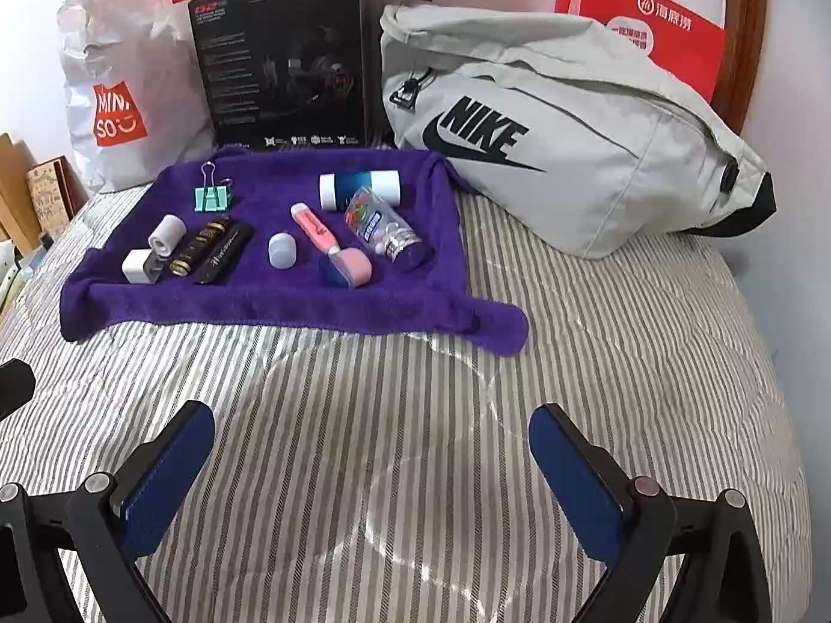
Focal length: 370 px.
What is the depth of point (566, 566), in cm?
14.6
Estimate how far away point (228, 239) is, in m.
0.32
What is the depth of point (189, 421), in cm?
9.1
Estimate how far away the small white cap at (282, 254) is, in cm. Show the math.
Actual size ≈ 3.1 cm
Edge pixels: (282, 232), (282, 269)
Size in pixels = 269 - 232 = 37 px
Depth = focal length × actual size / size in pixels = 370 × 3.1 / 37 = 31.0 cm
